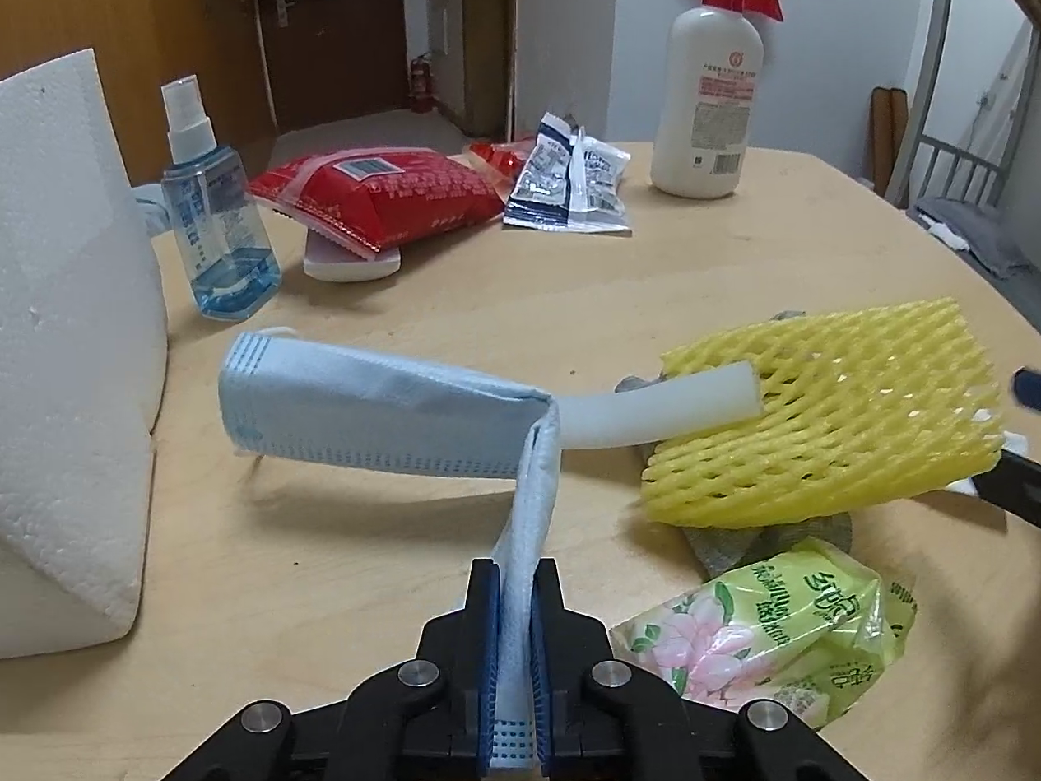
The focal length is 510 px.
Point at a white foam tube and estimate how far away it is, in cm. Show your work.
Location: (664, 411)
Edges: (654, 381), (665, 440)
Size in the image = √((665 − 654)² + (440 − 381)²) = 60 px
Actual size ≈ 1.9 cm
Depth = focal length × actual size ÷ size in the image = 510 × 1.9 ÷ 60 = 16.1 cm
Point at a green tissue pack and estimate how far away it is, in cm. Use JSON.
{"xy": [771, 633], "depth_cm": 10.7}
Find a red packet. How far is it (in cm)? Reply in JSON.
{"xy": [384, 197], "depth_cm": 20.7}
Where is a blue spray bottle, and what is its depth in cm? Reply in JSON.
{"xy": [216, 217], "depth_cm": 19.4}
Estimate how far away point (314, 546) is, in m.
0.15
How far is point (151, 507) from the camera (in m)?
0.16
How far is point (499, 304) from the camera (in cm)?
23.1
